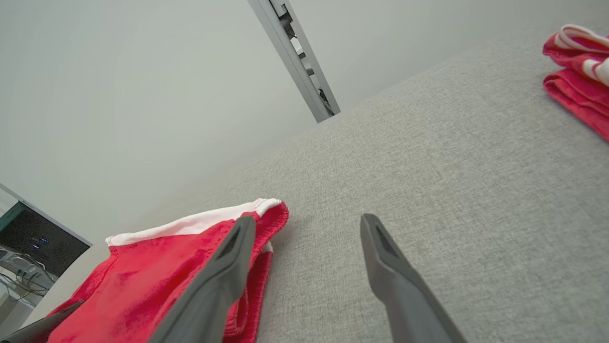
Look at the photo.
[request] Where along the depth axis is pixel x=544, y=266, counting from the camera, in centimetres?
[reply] About 11.3 cm
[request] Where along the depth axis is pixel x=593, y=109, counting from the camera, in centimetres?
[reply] About 15.0 cm
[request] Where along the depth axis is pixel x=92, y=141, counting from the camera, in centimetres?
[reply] About 64.4 cm
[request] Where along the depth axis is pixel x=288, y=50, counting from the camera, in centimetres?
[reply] About 53.6 cm
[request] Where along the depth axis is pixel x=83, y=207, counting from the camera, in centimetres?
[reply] About 77.6 cm
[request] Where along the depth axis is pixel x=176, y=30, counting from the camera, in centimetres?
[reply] About 51.0 cm
